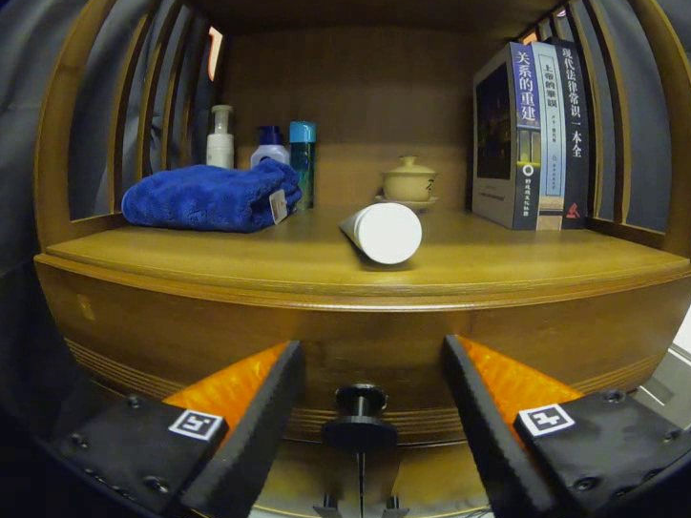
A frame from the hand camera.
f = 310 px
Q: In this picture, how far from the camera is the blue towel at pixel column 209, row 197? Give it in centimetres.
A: 29.3 cm.
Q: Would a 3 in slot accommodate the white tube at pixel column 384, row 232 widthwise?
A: Yes.
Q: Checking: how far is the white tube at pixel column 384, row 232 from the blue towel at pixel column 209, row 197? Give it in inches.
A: 8.1 in.
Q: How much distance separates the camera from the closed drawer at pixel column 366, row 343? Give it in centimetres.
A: 15.6 cm.
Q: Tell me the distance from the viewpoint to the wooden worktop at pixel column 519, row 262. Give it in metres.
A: 0.207 m.
